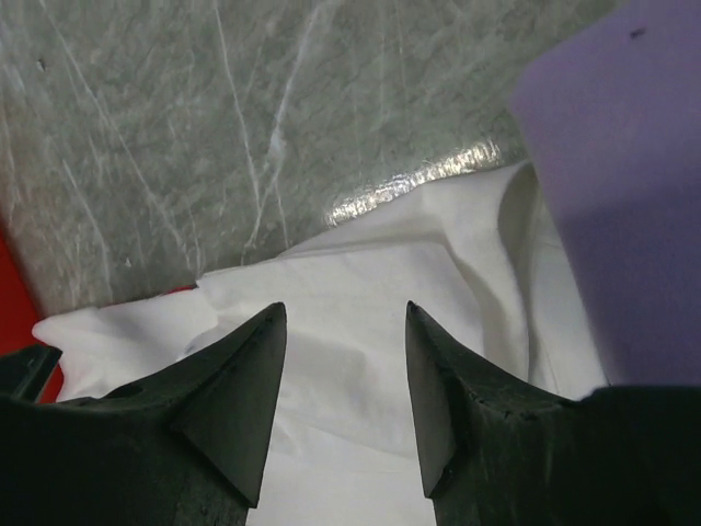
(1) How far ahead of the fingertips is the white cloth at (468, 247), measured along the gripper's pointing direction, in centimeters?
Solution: 5.0 cm
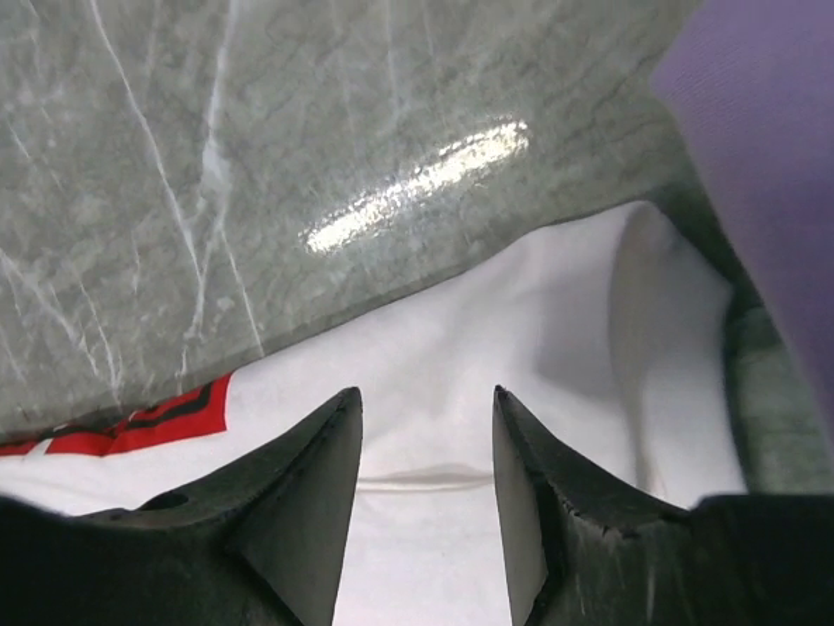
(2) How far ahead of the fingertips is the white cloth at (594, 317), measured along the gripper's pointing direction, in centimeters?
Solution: 2.4 cm
